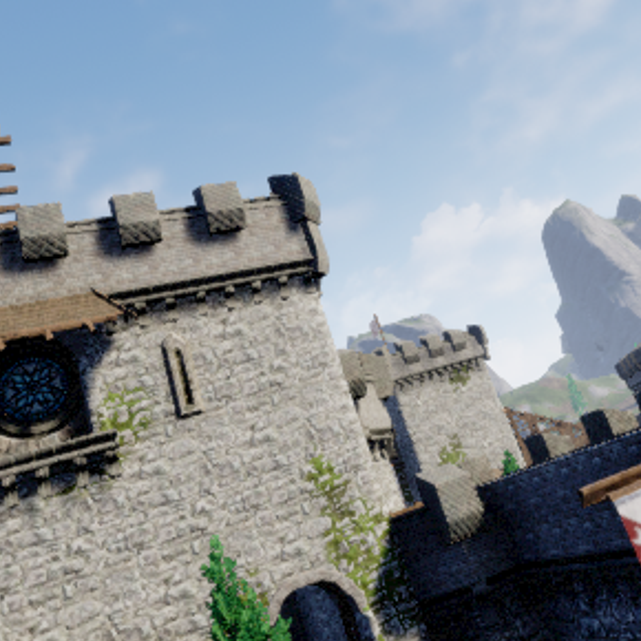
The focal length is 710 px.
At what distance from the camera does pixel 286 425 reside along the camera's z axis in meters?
24.3

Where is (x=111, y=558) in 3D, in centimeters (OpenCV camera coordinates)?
(-581, 655, 2160)

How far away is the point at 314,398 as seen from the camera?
2486cm

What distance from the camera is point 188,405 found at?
77.0 feet

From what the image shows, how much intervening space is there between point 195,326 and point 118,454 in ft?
15.4

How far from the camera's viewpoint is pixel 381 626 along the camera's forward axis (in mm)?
22990

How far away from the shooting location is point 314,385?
2502 centimetres

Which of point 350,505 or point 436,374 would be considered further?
point 436,374

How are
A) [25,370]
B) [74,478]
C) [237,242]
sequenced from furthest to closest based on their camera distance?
[237,242] → [25,370] → [74,478]

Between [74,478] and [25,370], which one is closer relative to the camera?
[74,478]

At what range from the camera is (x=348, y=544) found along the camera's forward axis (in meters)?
23.5

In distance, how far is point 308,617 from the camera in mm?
29081

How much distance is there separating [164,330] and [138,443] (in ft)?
12.1

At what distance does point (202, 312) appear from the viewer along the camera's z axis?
2463cm

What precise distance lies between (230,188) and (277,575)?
42.4 feet

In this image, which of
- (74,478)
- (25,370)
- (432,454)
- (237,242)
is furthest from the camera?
(432,454)

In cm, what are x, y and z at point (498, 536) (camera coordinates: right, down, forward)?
(582, 681, 2364)

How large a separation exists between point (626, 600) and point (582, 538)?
73.4 inches

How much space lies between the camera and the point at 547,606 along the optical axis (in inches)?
924

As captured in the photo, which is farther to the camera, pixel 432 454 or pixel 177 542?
pixel 432 454

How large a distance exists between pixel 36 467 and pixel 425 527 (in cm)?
1195

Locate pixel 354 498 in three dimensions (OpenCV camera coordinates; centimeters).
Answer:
(121, 566, 2409)

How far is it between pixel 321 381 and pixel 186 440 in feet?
16.1
